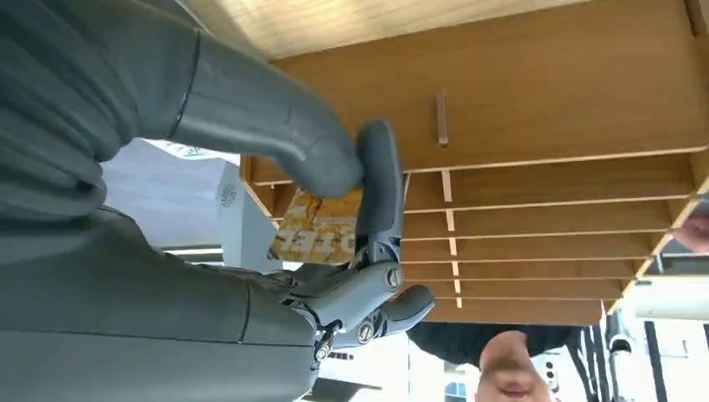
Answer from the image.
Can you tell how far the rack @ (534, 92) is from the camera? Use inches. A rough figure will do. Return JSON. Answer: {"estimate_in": 6}
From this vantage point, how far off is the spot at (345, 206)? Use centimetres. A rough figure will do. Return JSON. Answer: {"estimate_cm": 15}
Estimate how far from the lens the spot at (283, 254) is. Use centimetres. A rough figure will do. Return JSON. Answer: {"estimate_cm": 14}
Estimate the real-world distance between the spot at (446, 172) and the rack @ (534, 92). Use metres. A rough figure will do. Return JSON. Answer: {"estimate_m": 0.05}
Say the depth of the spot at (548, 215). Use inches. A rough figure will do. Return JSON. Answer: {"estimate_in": 7}
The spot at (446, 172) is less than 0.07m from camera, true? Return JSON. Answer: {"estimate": false}
